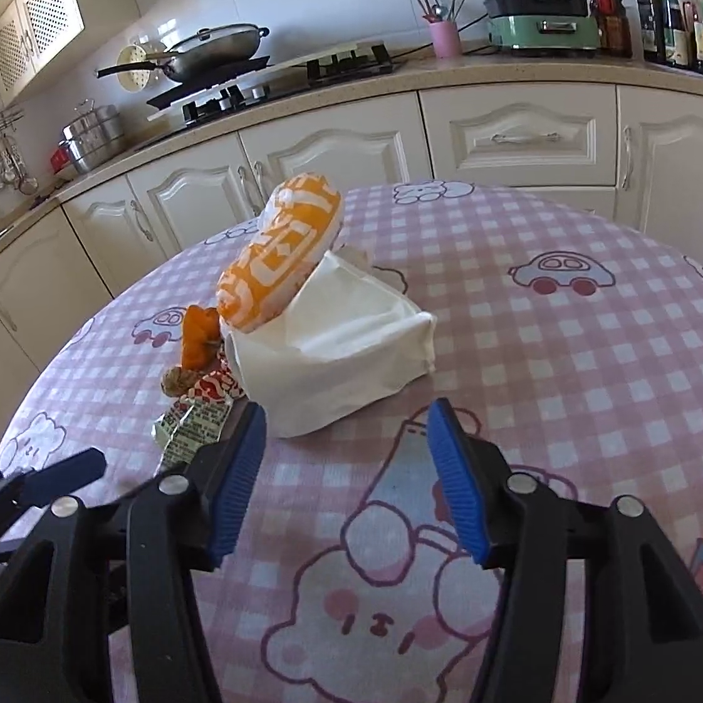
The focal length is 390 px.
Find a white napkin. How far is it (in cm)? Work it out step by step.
Position in the image: (349, 341)
Endpoints: (246, 391), (404, 297)
Span in pixels = sqrt((404 - 246)^2 + (391 - 297)^2) = 184 px
Physical span: about 8.1 cm
Depth = focal length * physical span / span in pixels = 390 * 8.1 / 184 = 17.2 cm
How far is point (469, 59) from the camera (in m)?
0.70
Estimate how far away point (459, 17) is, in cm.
87.2
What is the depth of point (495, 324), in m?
0.20
